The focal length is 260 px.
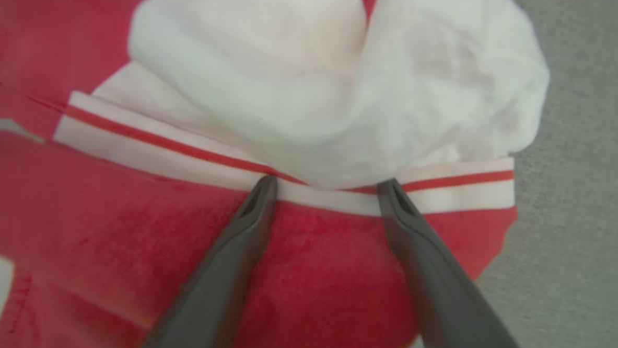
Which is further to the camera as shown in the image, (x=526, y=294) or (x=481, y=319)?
(x=526, y=294)

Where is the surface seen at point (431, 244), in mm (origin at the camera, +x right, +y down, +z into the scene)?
(35, 20, 71)

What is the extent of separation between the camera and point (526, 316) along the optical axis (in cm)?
9.5

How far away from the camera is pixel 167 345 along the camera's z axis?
0.05m

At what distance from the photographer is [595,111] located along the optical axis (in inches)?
3.18

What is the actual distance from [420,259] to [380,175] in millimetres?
32

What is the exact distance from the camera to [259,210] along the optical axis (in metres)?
0.08

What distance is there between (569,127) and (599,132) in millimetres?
12

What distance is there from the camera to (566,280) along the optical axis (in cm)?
9.2

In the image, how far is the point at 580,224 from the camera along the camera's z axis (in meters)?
0.09

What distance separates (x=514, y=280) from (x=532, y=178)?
0.04 meters

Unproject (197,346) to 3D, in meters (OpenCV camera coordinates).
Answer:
(-0.023, 0.036, 0.054)

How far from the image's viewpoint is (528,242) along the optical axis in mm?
90

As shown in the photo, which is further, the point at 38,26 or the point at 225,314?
the point at 38,26

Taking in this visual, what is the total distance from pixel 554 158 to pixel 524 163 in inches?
0.41

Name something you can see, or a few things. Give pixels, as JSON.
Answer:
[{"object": "garment", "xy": [88, 211]}]

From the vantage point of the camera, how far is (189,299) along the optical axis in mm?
59
